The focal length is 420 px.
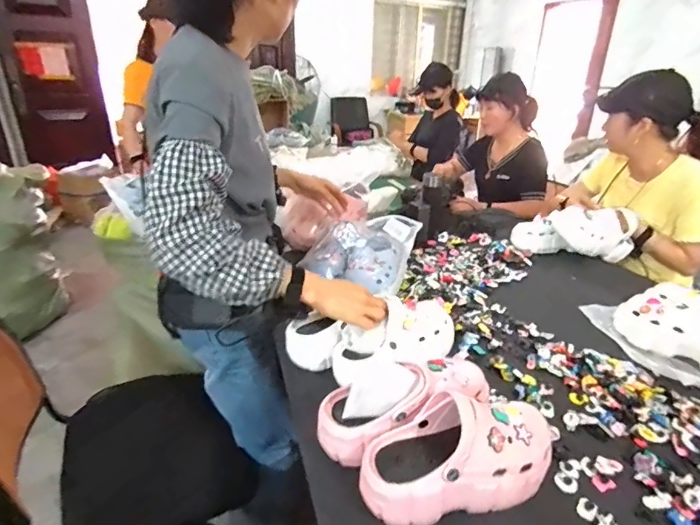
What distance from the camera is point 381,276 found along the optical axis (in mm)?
928

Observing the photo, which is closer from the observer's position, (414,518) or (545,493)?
(414,518)

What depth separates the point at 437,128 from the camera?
7.982ft

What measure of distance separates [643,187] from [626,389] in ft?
2.51

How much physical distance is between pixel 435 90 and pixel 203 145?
2075mm

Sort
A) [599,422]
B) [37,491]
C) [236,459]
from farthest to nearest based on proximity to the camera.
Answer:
1. [37,491]
2. [236,459]
3. [599,422]

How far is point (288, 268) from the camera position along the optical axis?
0.64 meters

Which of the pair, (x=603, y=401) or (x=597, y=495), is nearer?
(x=597, y=495)

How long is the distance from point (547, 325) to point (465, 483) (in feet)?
1.73

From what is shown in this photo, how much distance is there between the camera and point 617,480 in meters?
0.55

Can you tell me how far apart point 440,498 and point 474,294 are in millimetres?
578

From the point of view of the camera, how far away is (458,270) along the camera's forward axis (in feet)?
3.60

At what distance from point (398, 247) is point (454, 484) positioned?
632 mm

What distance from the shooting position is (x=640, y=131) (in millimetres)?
1111

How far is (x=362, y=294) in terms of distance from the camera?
0.69m

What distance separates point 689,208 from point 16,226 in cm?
265.1

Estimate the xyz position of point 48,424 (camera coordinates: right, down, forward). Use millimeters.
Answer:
(-1055, 568, 1543)

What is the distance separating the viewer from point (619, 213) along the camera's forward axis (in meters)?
1.12

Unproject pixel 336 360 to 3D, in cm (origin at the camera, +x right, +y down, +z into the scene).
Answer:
(-2.2, 16.5, 72.0)

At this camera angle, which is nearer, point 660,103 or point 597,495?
point 597,495

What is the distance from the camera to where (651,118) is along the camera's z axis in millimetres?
1086

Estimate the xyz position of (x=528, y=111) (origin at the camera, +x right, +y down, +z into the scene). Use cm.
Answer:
(80.3, -67.5, 183.4)

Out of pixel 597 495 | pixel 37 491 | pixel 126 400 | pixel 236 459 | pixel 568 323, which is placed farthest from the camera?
pixel 37 491
